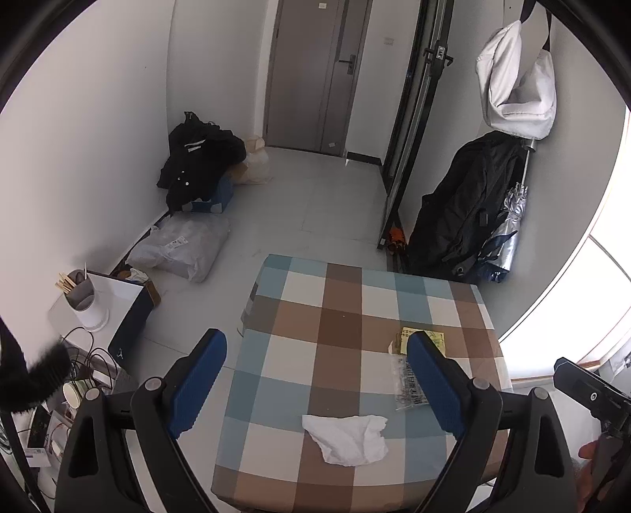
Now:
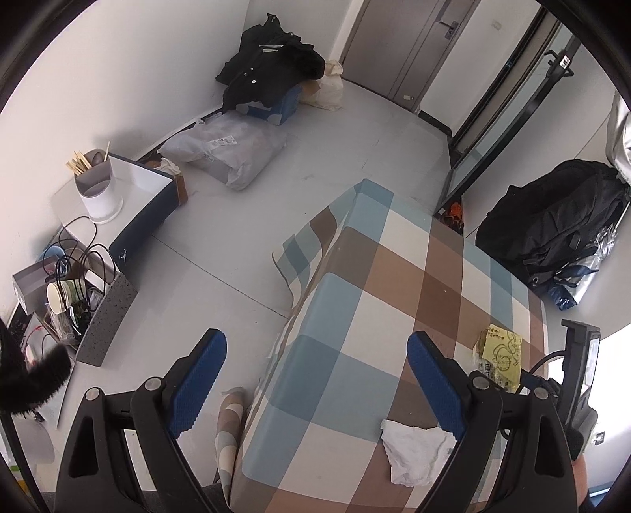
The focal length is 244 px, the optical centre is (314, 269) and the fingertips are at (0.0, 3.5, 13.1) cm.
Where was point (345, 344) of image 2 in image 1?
[263, 370]
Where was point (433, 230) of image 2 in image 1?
[329, 273]
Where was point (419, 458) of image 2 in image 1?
[346, 441]
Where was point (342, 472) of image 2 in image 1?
[282, 457]
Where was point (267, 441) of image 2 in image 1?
[224, 438]
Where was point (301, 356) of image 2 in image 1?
[235, 382]
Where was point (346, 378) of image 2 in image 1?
[269, 391]
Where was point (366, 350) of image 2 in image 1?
[280, 371]
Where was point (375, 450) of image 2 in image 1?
[304, 439]
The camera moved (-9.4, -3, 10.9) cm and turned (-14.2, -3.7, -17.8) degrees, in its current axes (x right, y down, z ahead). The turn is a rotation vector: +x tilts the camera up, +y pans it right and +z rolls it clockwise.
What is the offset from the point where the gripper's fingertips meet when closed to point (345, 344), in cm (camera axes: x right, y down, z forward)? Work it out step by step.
In image 1: (263, 370)
Lens distortion: too large to triangulate
Depth ≈ 19.3 cm
Right of the camera ≈ 2.5 cm
Down from the camera ≈ 6.2 cm
Offset = (right, down, depth) - fingertips = (2.5, 6.2, 19.3) - (0.0, 3.5, 13.1) = (2.5, 2.7, 6.2) cm
Would the fingertips close on that exact spot? no
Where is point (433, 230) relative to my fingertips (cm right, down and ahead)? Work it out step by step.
In image 1: (329, 273)
Lens distortion: too large to triangulate
Depth ≈ 29.4 cm
Right of the camera ≈ 15.8 cm
Down from the camera ≈ -5.1 cm
Offset = (right, down, depth) - fingertips = (15.8, -5.1, 29.4) - (0.0, 3.5, 13.1) = (15.8, -8.6, 16.3) cm
Would the fingertips close on that exact spot? no
